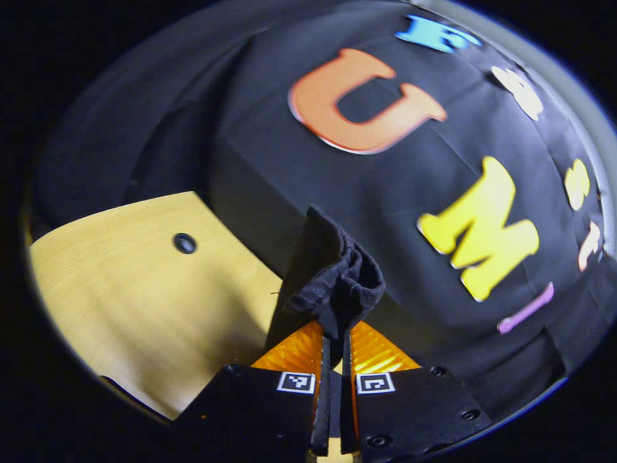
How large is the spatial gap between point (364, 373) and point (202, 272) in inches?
15.99

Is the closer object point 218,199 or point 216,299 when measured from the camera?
point 216,299

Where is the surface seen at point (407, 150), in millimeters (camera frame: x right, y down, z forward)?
(203, -200, 369)

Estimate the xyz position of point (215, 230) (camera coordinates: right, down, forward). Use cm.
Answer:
(-23.7, -0.4, 48.5)

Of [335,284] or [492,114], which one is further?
[492,114]

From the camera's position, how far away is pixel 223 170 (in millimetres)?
451

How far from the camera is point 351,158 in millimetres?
397

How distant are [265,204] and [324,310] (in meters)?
0.378

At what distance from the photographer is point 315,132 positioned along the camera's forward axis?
0.394 meters

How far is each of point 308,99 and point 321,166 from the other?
190mm

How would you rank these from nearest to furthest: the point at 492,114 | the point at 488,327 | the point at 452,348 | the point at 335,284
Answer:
1. the point at 335,284
2. the point at 492,114
3. the point at 488,327
4. the point at 452,348

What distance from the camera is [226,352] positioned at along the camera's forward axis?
283mm

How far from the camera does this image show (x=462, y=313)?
16.01 inches

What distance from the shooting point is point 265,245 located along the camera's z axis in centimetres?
49.5

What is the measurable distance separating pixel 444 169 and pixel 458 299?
1.256ft

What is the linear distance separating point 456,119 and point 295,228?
49.2 cm

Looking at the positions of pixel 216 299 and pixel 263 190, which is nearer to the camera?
pixel 216 299

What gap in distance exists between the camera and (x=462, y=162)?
13.45 inches

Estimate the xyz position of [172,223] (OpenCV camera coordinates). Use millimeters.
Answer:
(-313, -22, 396)

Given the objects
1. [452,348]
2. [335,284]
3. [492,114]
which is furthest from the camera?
[452,348]

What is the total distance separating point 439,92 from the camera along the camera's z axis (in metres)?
0.314

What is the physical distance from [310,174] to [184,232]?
317 mm

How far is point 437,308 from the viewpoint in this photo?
0.432m
